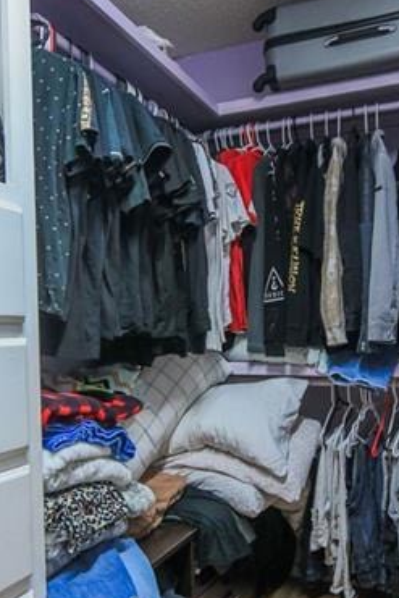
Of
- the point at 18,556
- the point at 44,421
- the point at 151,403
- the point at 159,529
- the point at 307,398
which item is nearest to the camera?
the point at 18,556

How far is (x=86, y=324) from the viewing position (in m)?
1.41

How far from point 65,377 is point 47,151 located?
2.29ft

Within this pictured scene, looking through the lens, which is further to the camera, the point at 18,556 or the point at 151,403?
the point at 151,403

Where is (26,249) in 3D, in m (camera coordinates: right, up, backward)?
(-0.35, 0.10, -1.11)

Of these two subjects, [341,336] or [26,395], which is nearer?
[26,395]

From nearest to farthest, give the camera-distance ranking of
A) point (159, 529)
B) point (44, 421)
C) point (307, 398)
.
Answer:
point (44, 421) → point (159, 529) → point (307, 398)

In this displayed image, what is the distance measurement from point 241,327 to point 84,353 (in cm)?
100

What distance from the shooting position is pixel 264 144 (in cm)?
251

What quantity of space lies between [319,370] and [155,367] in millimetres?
650

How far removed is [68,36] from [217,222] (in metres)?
0.83

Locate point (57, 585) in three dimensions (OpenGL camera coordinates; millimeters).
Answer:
(-315, -637, -1165)

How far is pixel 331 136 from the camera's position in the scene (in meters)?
2.39

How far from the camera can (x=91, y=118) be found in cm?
140

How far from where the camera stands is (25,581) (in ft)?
3.47

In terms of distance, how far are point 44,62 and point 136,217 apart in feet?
1.56

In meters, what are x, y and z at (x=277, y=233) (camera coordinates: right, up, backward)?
(0.31, 0.26, -2.22)

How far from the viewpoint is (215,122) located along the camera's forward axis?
244 centimetres

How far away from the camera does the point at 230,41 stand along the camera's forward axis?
2594 mm

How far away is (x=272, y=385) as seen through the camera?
7.16 feet

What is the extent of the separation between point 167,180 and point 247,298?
746 millimetres

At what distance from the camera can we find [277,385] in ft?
7.17
